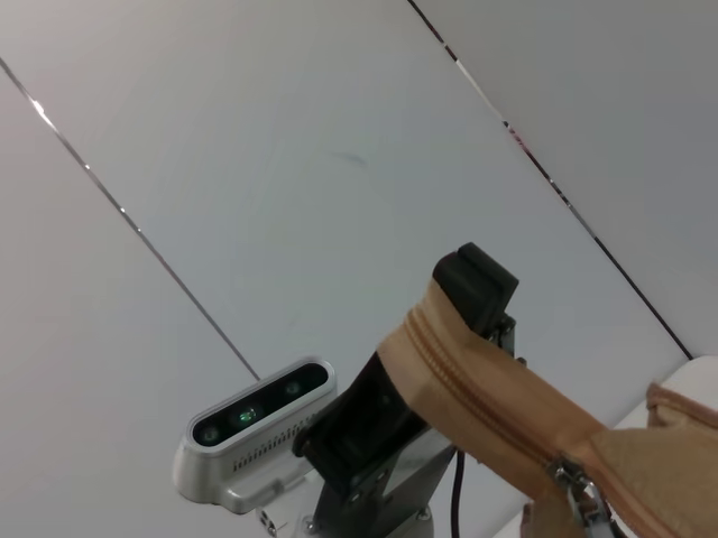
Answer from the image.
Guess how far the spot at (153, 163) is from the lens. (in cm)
Depth: 76.2 centimetres.
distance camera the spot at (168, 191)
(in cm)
It's about 76.2 centimetres away.
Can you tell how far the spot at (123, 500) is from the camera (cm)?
72.8 centimetres or so.
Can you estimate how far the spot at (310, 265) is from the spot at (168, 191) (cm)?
I get 17.7 centimetres.
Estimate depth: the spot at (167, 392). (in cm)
I'd say 74.3 centimetres.
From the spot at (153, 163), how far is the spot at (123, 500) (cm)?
Estimated: 36.7 centimetres.
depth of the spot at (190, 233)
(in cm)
The spot at (190, 233) sits about 76.1 centimetres away.
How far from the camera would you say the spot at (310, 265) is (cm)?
I'd estimate 77.5 centimetres.
